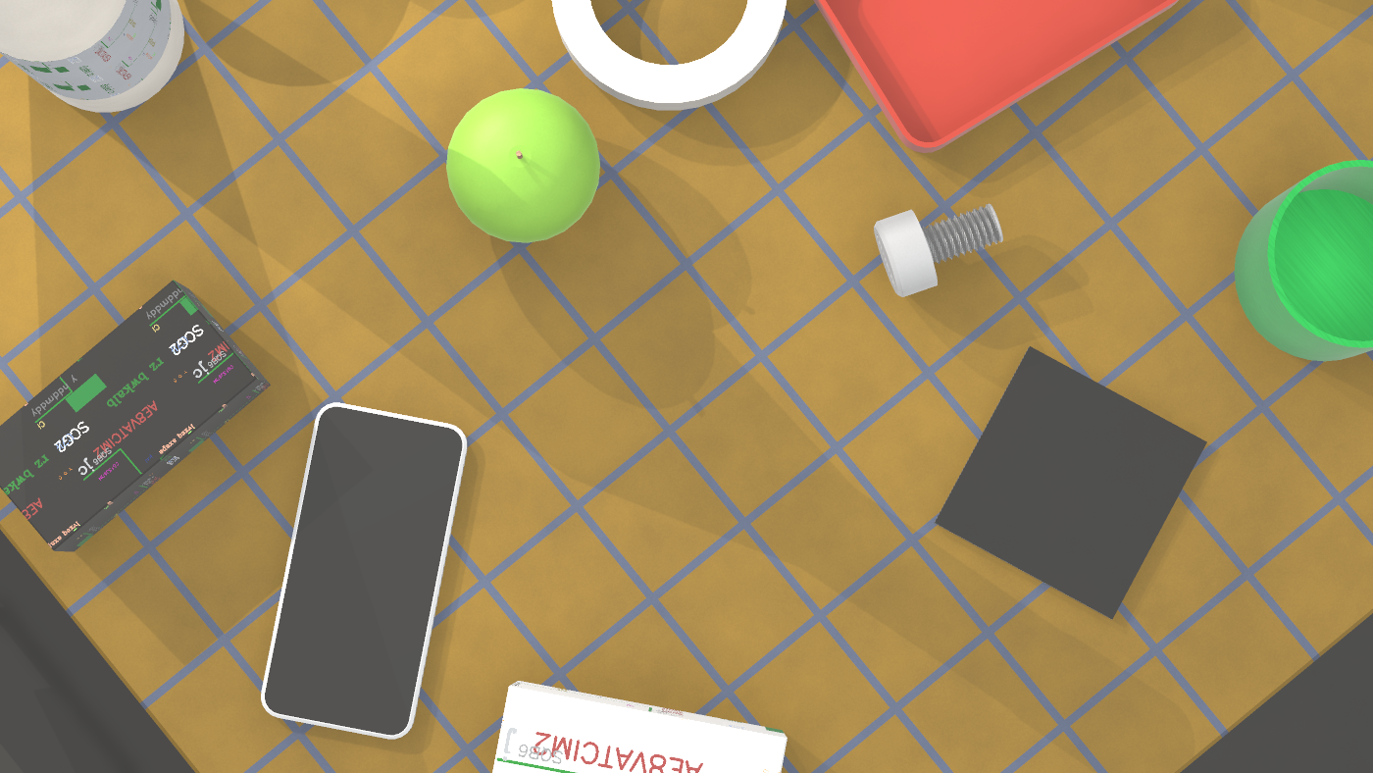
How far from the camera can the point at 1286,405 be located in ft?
5.005

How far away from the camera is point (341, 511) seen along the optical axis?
1.514 metres

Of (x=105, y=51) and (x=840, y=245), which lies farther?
(x=840, y=245)

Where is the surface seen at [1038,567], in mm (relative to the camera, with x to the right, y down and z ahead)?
(167, 86, 1517)

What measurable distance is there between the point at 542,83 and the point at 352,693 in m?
0.304

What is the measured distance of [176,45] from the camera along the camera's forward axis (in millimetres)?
1518

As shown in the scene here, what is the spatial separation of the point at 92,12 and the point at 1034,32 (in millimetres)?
457

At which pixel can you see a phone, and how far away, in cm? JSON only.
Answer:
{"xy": [364, 571], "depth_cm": 151.2}

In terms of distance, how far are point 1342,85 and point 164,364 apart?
1.886 ft

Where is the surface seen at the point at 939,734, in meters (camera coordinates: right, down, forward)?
(0.120, 0.165, 1.516)

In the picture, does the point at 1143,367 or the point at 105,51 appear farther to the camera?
the point at 1143,367

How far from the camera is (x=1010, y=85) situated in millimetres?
1532

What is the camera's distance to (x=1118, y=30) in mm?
1518

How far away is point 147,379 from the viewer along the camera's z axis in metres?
1.475

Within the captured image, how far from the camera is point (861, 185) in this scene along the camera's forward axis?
5.026 ft

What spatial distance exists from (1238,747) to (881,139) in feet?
2.586

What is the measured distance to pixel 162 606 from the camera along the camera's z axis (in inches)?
59.83

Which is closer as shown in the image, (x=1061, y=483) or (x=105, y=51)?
(x=105, y=51)

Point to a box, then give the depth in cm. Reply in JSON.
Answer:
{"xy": [123, 417], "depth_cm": 147.4}
